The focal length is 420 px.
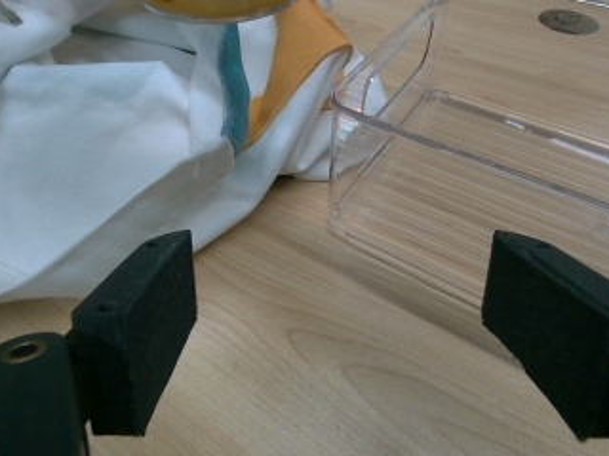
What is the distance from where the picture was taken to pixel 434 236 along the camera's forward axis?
0.704 ft

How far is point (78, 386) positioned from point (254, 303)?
132 mm

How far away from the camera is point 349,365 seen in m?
0.172

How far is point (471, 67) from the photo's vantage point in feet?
1.045

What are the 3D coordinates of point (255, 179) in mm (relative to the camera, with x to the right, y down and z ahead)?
(-24, -24, 205)

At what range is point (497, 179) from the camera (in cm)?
24.1

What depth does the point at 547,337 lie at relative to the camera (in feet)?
0.256

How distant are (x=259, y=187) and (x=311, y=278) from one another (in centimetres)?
5.1

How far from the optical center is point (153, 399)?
7.5 cm

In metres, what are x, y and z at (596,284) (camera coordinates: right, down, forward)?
(0.051, 0.010, 0.072)

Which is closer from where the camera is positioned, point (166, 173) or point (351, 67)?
point (166, 173)

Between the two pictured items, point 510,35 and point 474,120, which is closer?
point 474,120

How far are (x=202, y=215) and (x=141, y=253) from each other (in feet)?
0.381

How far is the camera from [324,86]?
8.45 inches

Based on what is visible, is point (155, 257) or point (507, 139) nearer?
point (155, 257)

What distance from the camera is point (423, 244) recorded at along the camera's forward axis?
8.33 inches

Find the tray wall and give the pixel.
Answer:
(377, 133)
